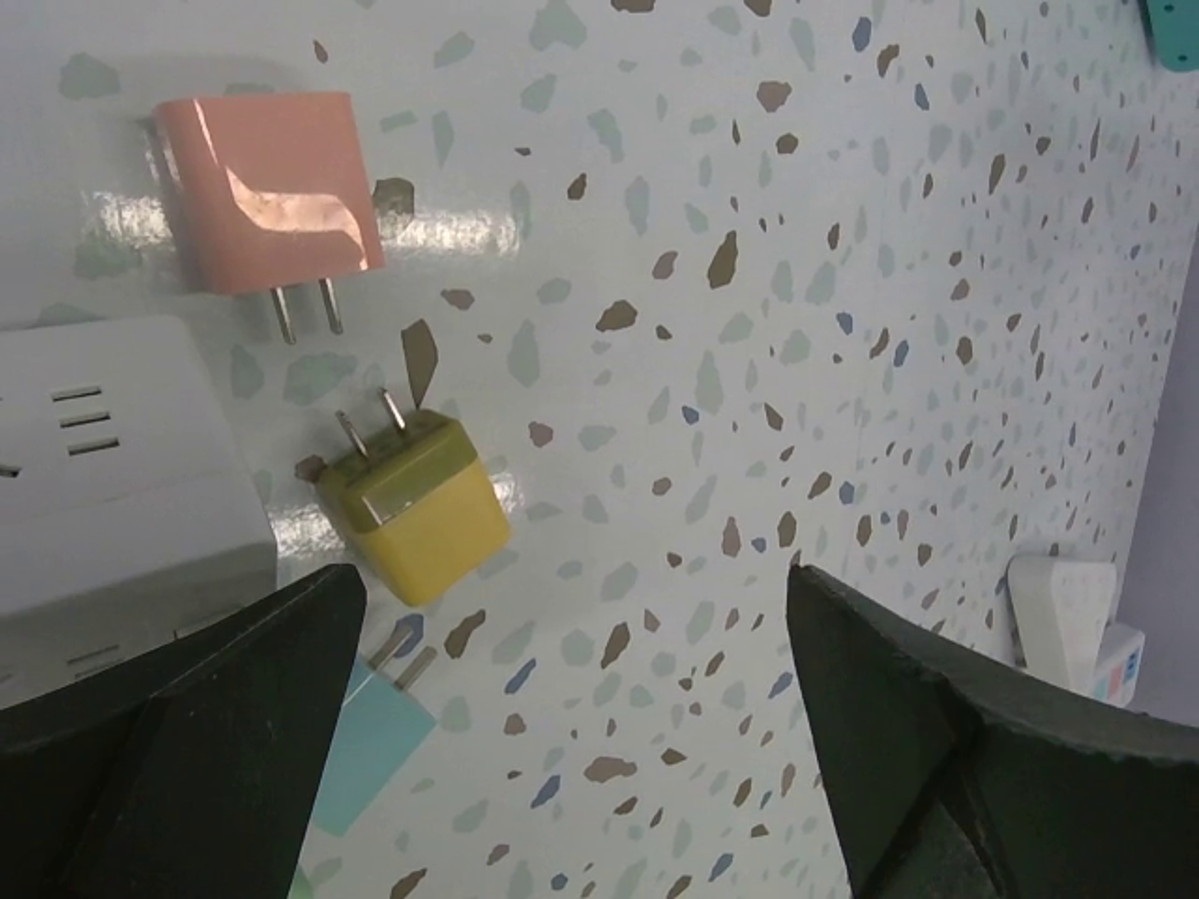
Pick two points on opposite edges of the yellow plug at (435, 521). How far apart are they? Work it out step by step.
Physical size ≈ 5.0 cm
Opposite edges: (369, 438), (473, 568)
Size in pixels = √((473 − 369)² + (568 − 438)²) = 166 px
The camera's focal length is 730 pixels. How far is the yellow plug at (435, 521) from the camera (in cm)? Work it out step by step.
Distance from the camera = focal length × physical size ÷ size in pixels = 730 × 5.0 ÷ 166 = 22.0 cm
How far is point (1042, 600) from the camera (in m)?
0.530
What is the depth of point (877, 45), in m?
0.328
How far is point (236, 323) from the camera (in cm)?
19.1
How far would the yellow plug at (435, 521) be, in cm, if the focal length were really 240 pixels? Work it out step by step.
Distance from the camera = focal length × physical size ÷ size in pixels = 240 × 5.0 ÷ 166 = 7.2 cm
